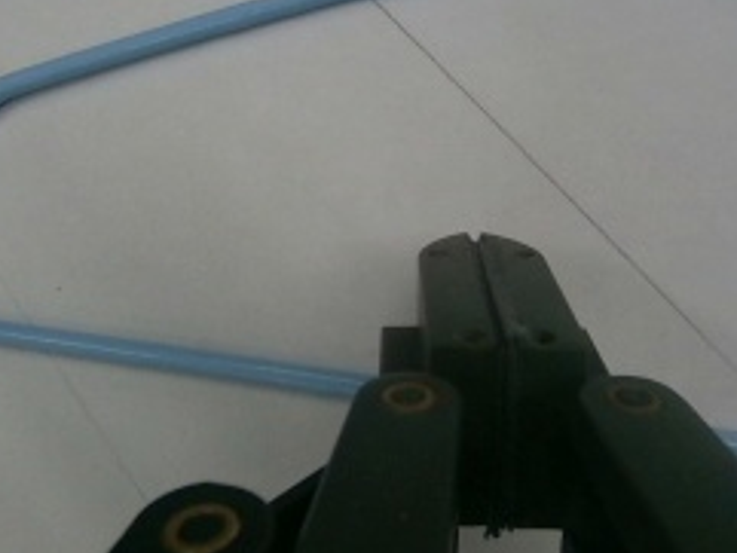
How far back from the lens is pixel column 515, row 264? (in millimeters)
roughly 91 mm
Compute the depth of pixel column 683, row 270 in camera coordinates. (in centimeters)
roughly 11.4 cm
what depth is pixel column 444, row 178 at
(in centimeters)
roughly 12.4 cm
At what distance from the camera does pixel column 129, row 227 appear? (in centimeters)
roughly 13.3 cm
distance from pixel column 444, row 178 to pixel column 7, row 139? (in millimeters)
roughly 90 mm
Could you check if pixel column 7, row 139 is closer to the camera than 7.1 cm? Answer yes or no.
no
